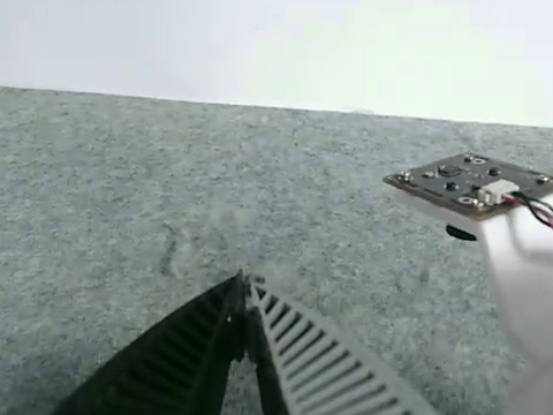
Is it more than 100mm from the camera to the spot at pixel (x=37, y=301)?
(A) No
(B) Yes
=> B
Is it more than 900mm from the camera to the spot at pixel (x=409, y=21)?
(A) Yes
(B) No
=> B
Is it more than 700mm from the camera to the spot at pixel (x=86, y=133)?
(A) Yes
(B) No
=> B
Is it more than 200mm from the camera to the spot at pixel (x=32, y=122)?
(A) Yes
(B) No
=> A
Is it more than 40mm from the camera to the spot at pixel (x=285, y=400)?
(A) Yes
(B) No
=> A
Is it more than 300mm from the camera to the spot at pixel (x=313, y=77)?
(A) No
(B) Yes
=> B
